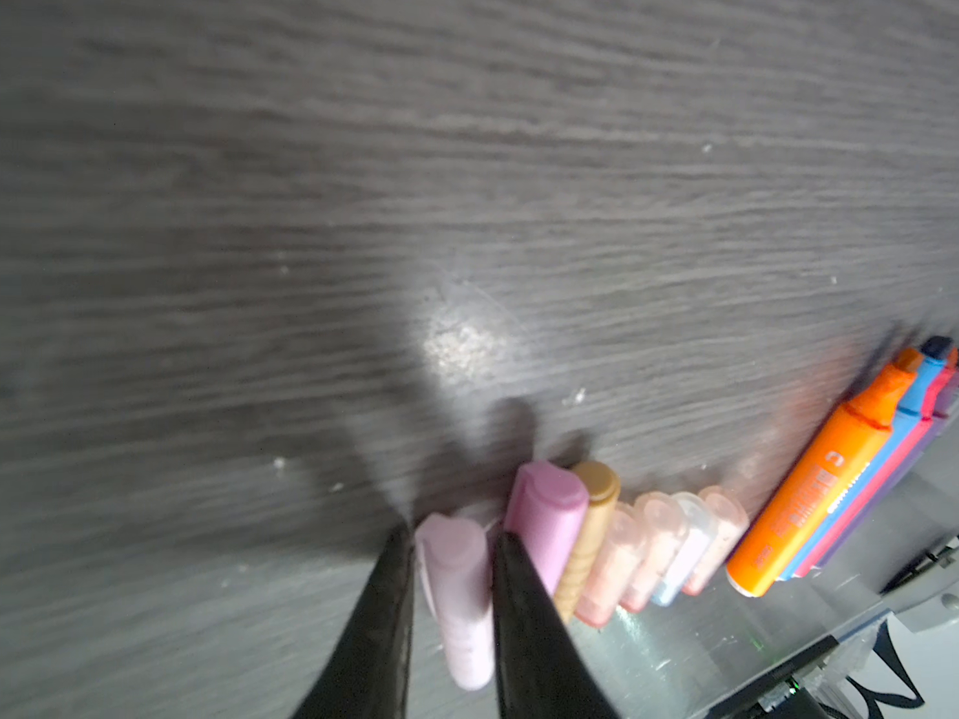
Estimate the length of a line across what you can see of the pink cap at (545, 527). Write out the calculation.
True span ≈ 1.5 cm
Edge pixels: (506, 513), (576, 538)
Apparent span = sqrt((576 - 506)^2 + (538 - 513)^2) = 74 px
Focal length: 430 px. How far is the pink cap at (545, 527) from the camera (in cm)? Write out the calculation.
Depth = focal length * true span / apparent span = 430 * 1.5 / 74 = 8.7 cm
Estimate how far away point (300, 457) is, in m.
0.07
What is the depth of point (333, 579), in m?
0.09
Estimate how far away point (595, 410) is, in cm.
10.0
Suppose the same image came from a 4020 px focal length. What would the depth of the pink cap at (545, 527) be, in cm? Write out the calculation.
Depth = focal length * true span / apparent span = 4020 * 1.5 / 74 = 81.5 cm
